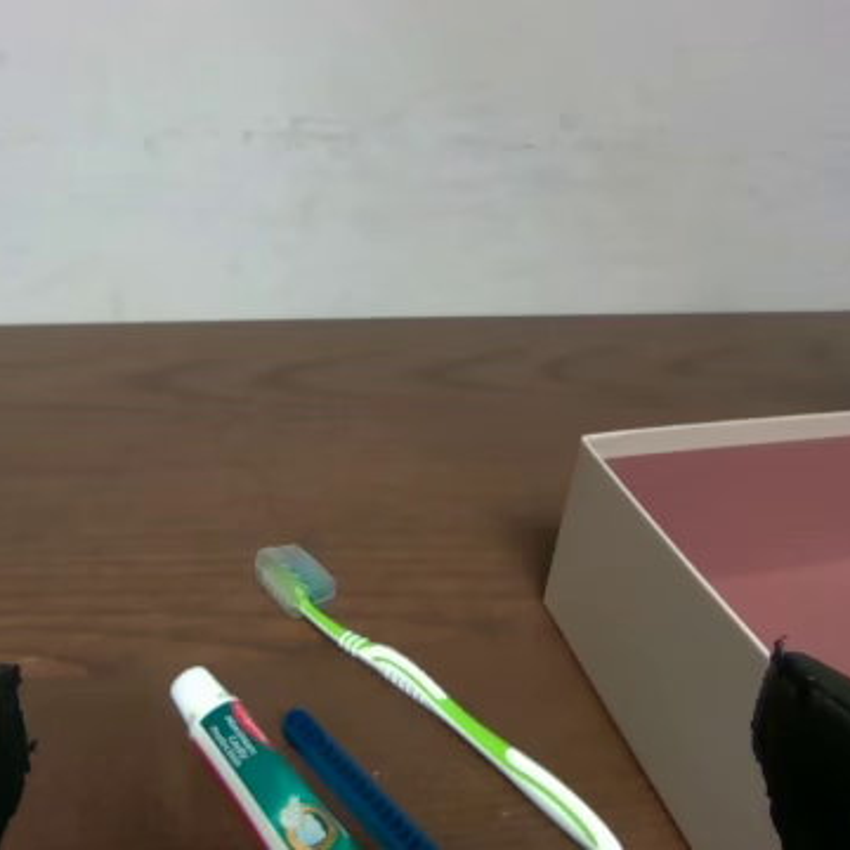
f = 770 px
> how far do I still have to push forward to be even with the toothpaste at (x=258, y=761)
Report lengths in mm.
That'd be 108 mm.
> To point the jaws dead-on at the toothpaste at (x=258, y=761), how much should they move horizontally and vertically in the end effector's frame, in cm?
It's 3.9 cm to the left and 13.9 cm down.
